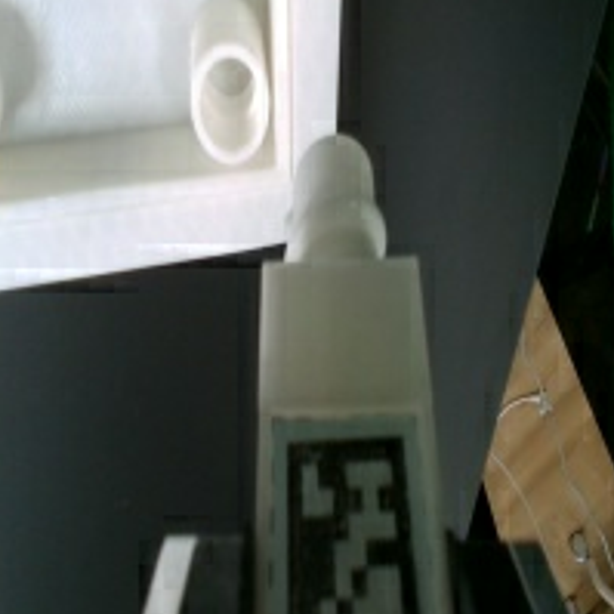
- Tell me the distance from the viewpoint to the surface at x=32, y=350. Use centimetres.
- 28 cm
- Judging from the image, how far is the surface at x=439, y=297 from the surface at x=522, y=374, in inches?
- 47 in
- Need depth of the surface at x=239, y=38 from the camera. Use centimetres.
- 20 cm
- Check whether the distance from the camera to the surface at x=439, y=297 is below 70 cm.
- yep
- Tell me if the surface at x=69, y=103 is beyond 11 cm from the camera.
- yep
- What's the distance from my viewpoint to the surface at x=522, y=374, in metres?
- 1.39 m
